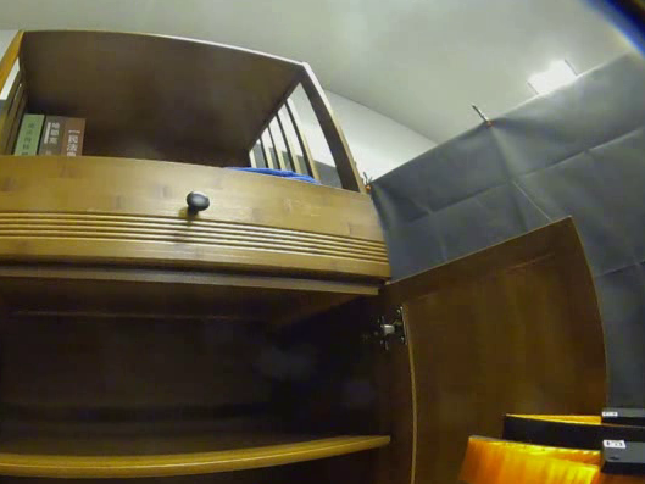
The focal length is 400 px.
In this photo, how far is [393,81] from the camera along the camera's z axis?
2311 mm

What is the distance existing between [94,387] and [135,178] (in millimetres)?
444

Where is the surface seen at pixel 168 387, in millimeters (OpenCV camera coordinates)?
(-270, 302, 624)

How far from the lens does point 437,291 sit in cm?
47.5

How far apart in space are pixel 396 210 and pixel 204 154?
0.835 metres

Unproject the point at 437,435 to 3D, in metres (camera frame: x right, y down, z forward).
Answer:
(0.165, 0.245, 0.418)

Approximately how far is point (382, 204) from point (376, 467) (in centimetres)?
127.3

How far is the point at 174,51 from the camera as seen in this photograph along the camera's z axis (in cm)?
68.2

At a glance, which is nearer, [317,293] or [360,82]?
[317,293]

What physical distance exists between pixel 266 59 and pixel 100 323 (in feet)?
2.320

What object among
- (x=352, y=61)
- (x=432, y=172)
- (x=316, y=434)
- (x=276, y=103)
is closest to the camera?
(x=316, y=434)

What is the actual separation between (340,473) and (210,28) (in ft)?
7.202

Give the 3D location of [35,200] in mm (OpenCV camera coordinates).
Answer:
(-292, -65, 332)

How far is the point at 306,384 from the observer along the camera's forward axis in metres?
0.674

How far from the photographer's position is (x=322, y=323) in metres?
0.660

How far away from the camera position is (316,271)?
481mm

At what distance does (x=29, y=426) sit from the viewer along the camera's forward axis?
0.460 m

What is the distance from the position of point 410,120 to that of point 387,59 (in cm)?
60.0

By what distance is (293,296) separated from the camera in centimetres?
52.2

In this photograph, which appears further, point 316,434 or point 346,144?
point 346,144

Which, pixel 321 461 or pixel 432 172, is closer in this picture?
pixel 321 461

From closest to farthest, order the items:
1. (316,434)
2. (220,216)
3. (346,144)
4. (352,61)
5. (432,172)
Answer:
1. (220,216)
2. (316,434)
3. (346,144)
4. (432,172)
5. (352,61)

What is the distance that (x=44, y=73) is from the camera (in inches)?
23.81
